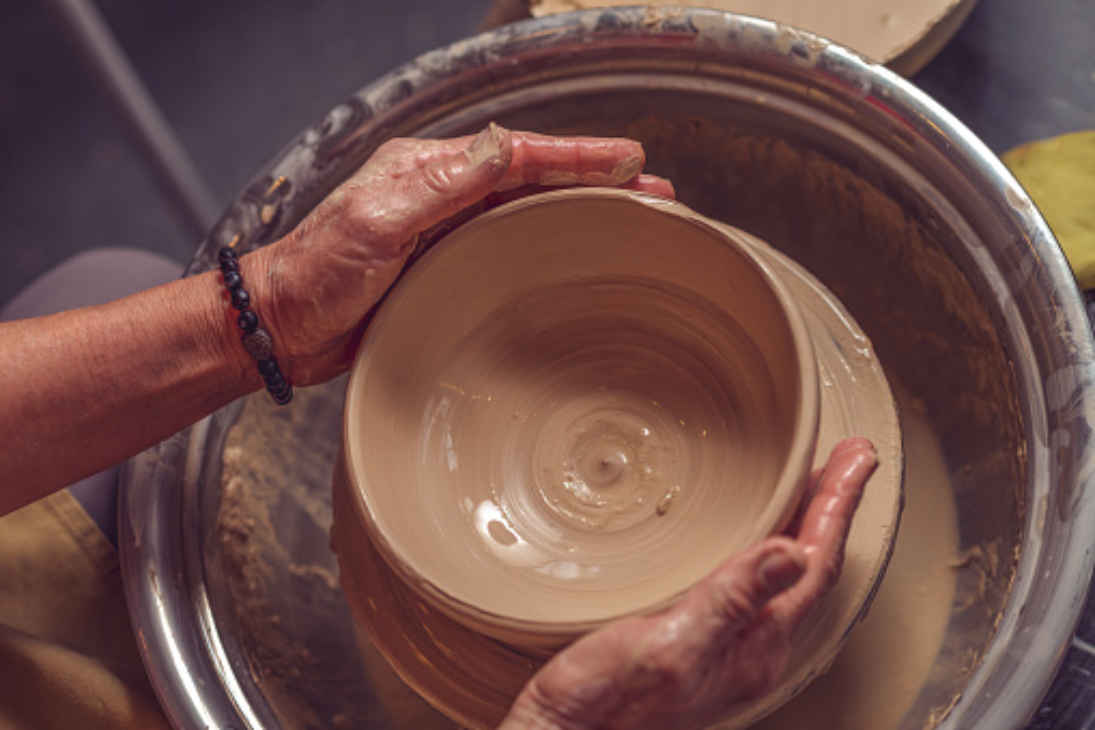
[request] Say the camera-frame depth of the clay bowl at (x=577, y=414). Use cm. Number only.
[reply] 67.4
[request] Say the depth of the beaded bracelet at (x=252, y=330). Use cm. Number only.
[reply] 63.8
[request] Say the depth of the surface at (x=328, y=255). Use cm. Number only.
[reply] 62.2
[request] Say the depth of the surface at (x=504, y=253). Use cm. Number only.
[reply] 63.7
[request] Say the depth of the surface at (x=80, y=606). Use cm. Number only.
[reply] 69.6
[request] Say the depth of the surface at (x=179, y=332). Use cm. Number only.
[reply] 64.3
